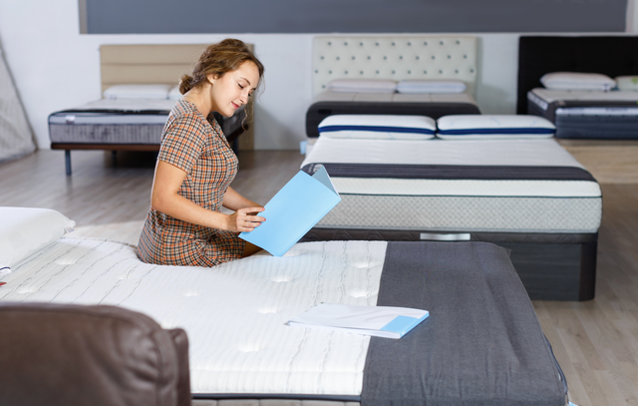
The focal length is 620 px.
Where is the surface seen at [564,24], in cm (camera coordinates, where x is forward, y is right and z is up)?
(533, 211, 153)

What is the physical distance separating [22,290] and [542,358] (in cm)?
116

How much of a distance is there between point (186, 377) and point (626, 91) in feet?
16.2

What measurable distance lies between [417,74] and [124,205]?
2921 millimetres

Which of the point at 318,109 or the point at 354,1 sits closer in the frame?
the point at 318,109

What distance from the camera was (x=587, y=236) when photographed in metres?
2.31

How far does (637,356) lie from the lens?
1.95 metres

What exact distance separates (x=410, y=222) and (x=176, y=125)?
1097mm

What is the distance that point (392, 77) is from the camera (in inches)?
217

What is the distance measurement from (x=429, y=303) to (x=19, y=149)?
494 centimetres

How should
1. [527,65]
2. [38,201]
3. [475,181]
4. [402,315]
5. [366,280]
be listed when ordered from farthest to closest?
1. [527,65]
2. [38,201]
3. [475,181]
4. [366,280]
5. [402,315]

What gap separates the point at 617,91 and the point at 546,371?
14.4 feet

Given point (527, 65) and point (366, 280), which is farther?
point (527, 65)

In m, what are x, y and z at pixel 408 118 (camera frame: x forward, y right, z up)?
(3.48, 0.50, 0.47)

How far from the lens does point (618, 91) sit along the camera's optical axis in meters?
4.86

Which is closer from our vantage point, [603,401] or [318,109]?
[603,401]

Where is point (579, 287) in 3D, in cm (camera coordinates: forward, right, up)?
(237, 99, -32)

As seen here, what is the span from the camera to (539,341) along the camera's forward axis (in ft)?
4.00

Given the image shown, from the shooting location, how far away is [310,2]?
5496 mm

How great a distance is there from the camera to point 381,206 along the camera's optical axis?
2.40 metres

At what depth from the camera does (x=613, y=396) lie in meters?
1.71

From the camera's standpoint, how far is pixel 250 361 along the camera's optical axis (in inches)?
45.1

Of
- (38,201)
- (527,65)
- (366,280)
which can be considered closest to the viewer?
(366,280)
